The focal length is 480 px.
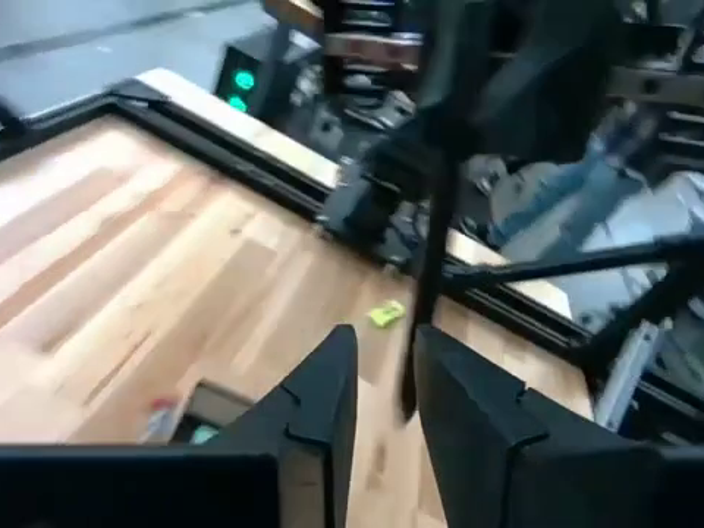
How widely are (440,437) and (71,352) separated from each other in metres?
0.37

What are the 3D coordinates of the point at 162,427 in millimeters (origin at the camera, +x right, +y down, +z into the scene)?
(-143, 123, 354)

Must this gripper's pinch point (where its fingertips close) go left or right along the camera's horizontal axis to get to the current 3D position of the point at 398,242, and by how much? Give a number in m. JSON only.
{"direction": "right", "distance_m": 0.051}

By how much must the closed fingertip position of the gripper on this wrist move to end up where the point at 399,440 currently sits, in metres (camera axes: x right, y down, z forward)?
(0.034, 0.144, 0.330)

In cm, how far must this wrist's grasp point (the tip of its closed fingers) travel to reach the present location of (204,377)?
33.0

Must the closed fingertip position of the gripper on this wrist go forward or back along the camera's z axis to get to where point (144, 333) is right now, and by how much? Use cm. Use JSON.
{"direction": "forward", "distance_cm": 29.7}

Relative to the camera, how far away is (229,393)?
1.147 feet

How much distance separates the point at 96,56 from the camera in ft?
8.00

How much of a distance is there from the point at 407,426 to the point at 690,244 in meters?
0.38

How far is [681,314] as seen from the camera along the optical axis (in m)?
0.59

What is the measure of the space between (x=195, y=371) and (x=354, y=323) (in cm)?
18.7

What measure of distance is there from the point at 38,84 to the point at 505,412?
2571mm

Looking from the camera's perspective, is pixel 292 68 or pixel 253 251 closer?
pixel 253 251

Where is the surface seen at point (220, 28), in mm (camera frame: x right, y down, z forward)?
(-943, -1692, 3405)

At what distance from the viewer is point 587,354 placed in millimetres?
641

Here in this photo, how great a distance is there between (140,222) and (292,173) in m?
0.23

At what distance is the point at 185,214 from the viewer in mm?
540

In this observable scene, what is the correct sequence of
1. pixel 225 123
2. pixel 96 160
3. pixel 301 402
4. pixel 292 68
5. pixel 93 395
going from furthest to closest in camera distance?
pixel 292 68 → pixel 225 123 → pixel 96 160 → pixel 93 395 → pixel 301 402

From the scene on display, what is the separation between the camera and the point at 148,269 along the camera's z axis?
0.46 meters

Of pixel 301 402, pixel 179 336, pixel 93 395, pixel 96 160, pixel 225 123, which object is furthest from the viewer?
pixel 225 123

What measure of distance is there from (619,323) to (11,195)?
704 mm

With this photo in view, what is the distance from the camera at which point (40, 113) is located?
530 mm

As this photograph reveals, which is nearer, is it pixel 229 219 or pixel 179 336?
pixel 179 336

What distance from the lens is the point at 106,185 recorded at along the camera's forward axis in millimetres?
517

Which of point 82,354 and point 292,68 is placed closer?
point 82,354

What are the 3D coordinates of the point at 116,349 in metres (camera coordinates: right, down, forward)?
(-0.192, 0.070, 0.384)

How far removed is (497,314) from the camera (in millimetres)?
644
